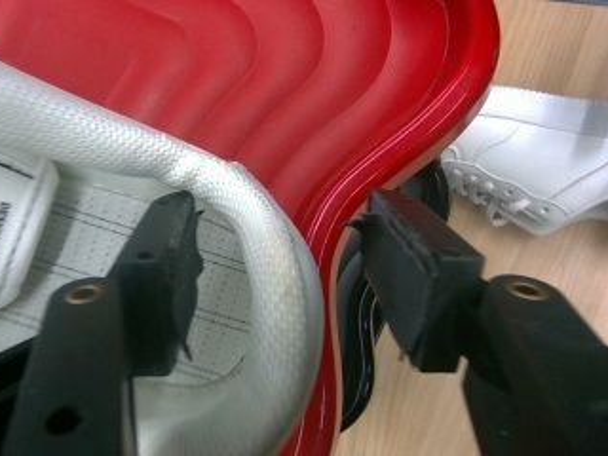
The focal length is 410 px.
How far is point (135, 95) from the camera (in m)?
0.188
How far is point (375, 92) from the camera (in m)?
0.173
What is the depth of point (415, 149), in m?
0.165
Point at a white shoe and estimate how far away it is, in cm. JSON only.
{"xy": [542, 162], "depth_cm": 34.8}
